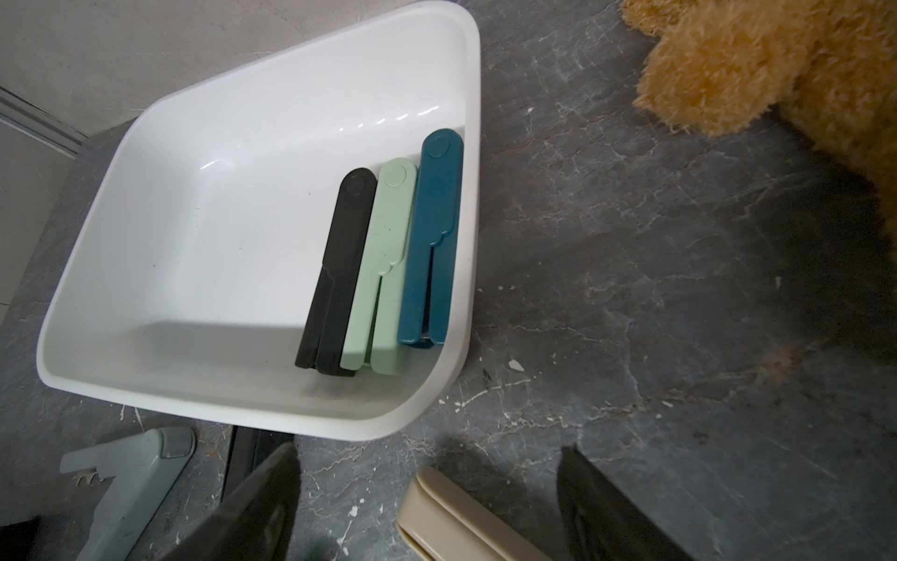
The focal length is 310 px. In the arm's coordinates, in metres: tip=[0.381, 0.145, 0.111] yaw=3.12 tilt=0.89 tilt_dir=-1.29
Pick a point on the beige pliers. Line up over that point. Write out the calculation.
Beige pliers: pixel (451, 520)
Where the gripper would land: (492, 439)
Gap right in the picture ≈ -0.016 m
Gap up in the picture ≈ -0.031 m
Picture right, in the arm's axes = (cos(yaw), sin(yaw)) = (cos(3.12), sin(3.12)) = (-1.000, 0.022)
Picture up, in the arm's axes = (-sin(yaw), cos(yaw)) = (-0.022, -1.000)
Move = gap right × picture right + gap up × picture up = -0.016 × (-1.000, 0.022) + (-0.031) × (-0.022, -1.000) = (0.017, 0.031) m
Goal = tip + move = (0.381, 0.145) + (0.017, 0.031) = (0.398, 0.176) m
Length of the move = √(0.017² + 0.031²) = 0.035 m
Lined up before the move (within 0.02 m)? 0.035 ≥ 0.02, so no
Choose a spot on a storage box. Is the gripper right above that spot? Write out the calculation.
Storage box: pixel (96, 272)
Where the gripper would land: (492, 439)
Gap right in the picture ≈ -0.323 m
Gap up in the picture ≈ 0.115 m
Picture right, in the arm's axes = (cos(yaw), sin(yaw)) = (cos(3.12), sin(3.12)) = (-1.000, 0.022)
Picture up, in the arm's axes = (-sin(yaw), cos(yaw)) = (-0.022, -1.000)
Move = gap right × picture right + gap up × picture up = -0.323 × (-1.000, 0.022) + 0.115 × (-0.022, -1.000) = (0.320, -0.122) m
Goal = tip + move = (0.381, 0.145) + (0.320, -0.122) = (0.701, 0.023) m
Length of the move = √(0.320² + (-0.122)²) = 0.342 m
Lined up (within 0.02 m)? 0.342 ≥ 0.02, so no
